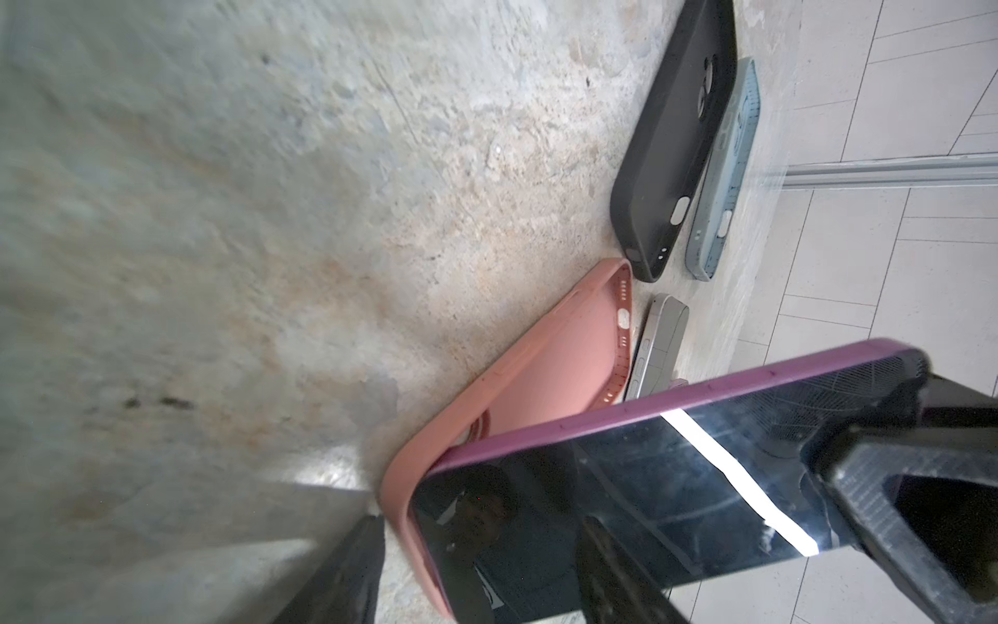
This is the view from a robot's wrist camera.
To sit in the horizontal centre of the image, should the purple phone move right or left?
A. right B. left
B
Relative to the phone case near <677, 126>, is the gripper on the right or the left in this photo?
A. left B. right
A
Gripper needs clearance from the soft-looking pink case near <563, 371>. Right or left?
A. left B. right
A
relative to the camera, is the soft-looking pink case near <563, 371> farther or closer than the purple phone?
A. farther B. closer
A
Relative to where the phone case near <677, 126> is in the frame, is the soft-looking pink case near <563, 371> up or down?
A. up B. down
B
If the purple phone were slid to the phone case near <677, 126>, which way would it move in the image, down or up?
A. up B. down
A
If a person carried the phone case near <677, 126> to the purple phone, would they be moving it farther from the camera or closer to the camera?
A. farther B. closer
B
